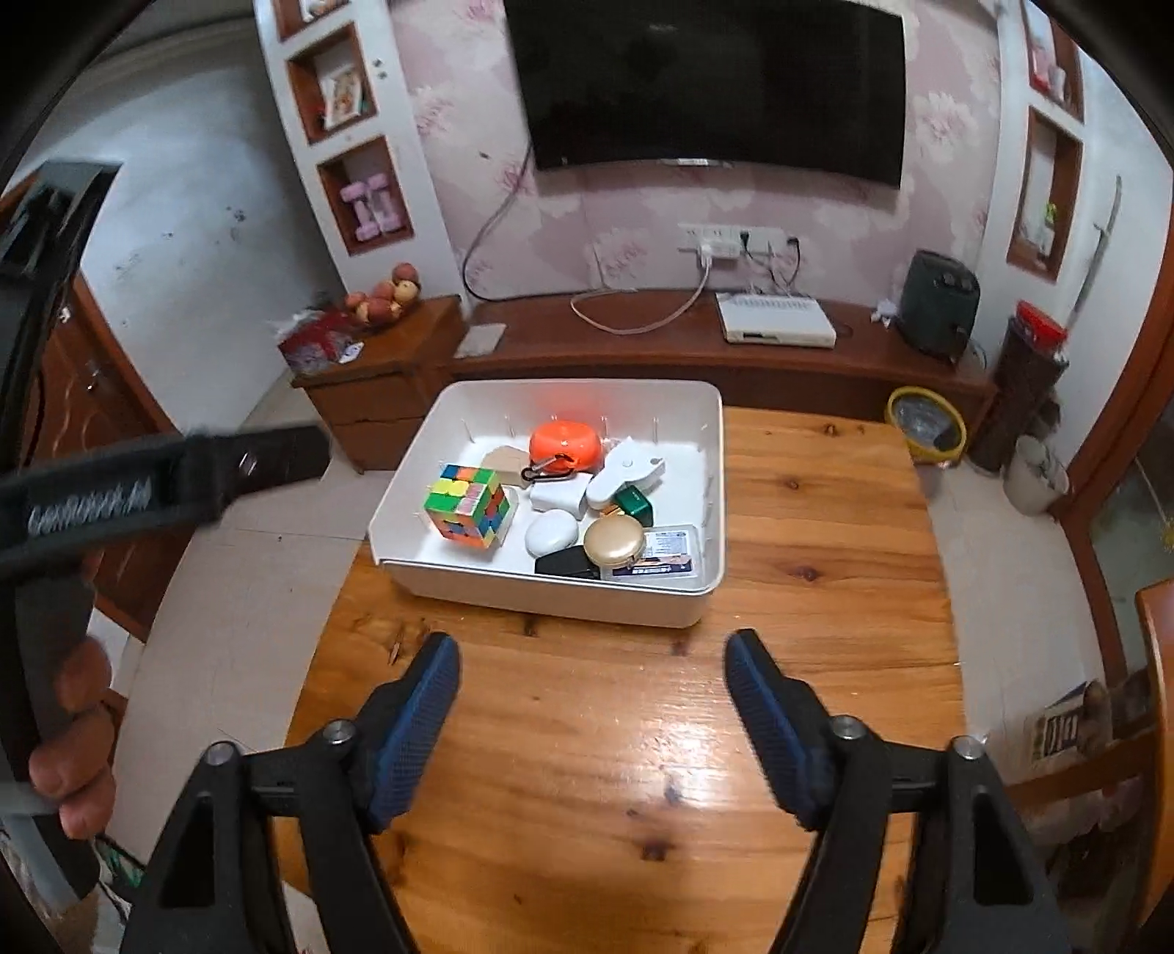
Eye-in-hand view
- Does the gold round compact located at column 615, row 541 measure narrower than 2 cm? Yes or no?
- no
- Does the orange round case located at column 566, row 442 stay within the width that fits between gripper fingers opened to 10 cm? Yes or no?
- yes
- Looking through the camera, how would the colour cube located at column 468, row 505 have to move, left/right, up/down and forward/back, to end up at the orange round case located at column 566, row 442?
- 8.1 cm right / 6.5 cm up / 6.9 cm forward
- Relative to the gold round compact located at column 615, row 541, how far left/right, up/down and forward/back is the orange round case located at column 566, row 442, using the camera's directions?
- 4.6 cm left / 9.7 cm up / 7.1 cm forward
